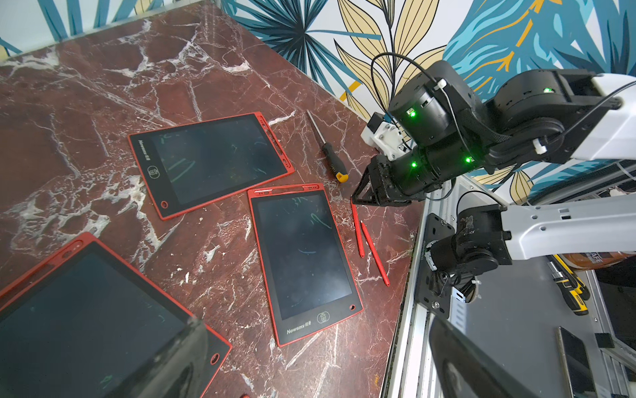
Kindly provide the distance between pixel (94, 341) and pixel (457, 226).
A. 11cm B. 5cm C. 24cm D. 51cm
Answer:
D
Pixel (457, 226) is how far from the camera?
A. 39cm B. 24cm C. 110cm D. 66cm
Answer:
A
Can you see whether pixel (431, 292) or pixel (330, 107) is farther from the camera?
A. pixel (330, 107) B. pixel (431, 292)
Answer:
A
